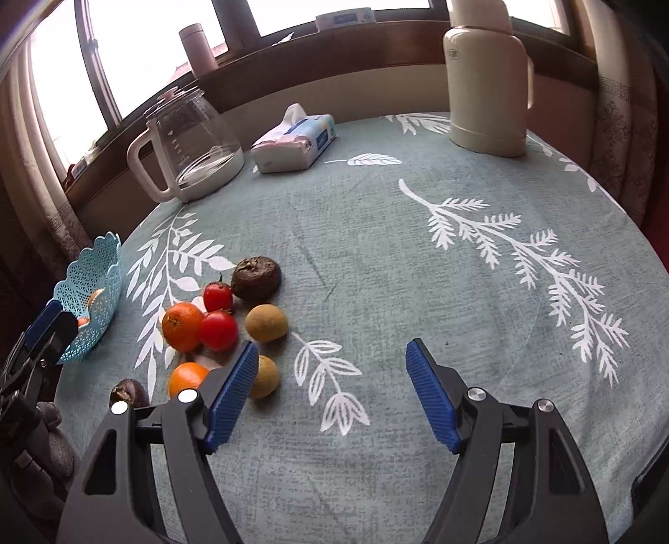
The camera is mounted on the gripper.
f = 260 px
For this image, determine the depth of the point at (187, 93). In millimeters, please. approx. 290 mm
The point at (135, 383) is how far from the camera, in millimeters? approx. 153 mm
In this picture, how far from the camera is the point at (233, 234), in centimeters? approx. 27.0 cm
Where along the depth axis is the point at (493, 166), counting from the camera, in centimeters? approx. 24.9 cm
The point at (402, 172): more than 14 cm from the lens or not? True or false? true
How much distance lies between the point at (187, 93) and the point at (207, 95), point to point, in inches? approx. 9.0 in
